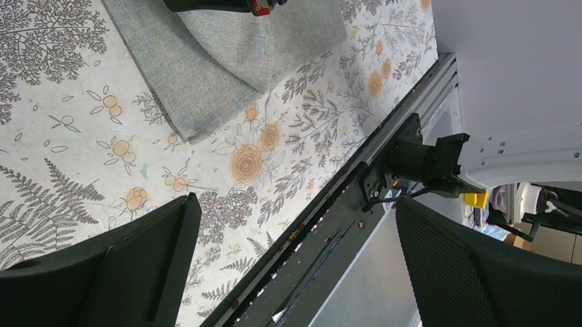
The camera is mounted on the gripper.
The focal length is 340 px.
Operator question: is the napkin at (225, 51) to the gripper's left in this view? (Y/N)

Y

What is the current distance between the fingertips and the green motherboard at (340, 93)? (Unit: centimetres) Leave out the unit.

No green motherboard visible

